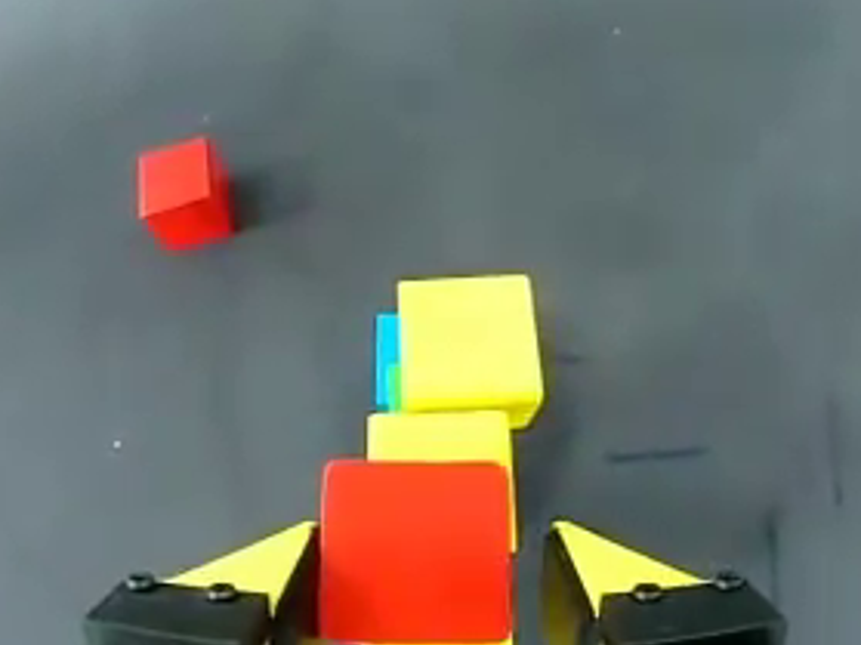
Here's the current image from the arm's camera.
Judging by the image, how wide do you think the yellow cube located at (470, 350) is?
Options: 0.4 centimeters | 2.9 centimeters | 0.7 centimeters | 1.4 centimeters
2.9 centimeters
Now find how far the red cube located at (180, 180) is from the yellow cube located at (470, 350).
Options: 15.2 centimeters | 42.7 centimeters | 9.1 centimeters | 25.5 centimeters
15.2 centimeters
